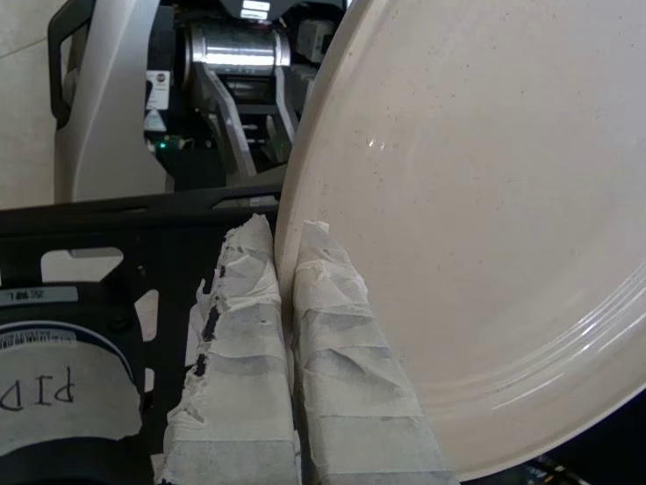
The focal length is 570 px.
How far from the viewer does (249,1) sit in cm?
84.4

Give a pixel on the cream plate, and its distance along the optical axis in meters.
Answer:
[549, 178], 0.193 meters

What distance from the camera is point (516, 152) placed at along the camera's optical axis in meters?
0.18

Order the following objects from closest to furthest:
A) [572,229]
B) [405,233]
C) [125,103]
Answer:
1. [405,233]
2. [572,229]
3. [125,103]

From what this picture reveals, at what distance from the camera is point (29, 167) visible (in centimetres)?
106.3

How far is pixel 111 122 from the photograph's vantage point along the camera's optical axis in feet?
2.76

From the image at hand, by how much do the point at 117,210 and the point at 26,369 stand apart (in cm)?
8.3

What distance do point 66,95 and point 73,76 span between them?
30 mm

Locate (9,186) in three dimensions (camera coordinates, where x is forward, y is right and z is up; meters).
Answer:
(1.065, -0.625, 0.114)

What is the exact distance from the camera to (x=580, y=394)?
0.22 meters

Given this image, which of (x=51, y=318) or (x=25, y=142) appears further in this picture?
(x=25, y=142)

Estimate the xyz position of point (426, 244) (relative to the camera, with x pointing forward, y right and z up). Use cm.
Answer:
(17.8, 3.0, -0.1)

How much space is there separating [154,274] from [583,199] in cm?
16.8

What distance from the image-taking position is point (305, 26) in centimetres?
94.5

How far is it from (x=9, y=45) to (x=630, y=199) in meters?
1.02

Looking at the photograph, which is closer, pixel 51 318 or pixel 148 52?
pixel 51 318

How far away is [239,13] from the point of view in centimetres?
85.0

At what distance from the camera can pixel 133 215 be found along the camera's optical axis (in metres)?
0.24
